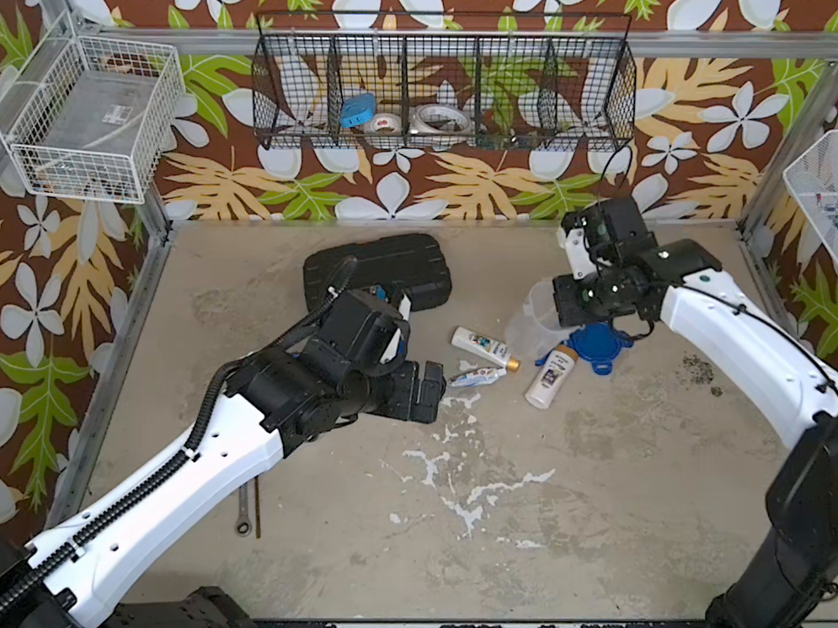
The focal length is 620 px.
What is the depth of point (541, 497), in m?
0.89
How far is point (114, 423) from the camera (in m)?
0.97
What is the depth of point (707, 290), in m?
0.59
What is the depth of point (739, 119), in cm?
108.3
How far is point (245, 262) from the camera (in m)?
1.17
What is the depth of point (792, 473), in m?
0.48
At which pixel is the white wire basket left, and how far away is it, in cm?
(93, 118), 87.1 cm
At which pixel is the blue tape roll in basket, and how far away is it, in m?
(358, 109), 0.975 m
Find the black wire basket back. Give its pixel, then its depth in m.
(522, 82), 0.990 m
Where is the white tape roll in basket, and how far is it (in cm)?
(436, 114), 100.3 cm
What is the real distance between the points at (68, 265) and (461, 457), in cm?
67.8
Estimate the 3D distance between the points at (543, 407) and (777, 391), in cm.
48.6
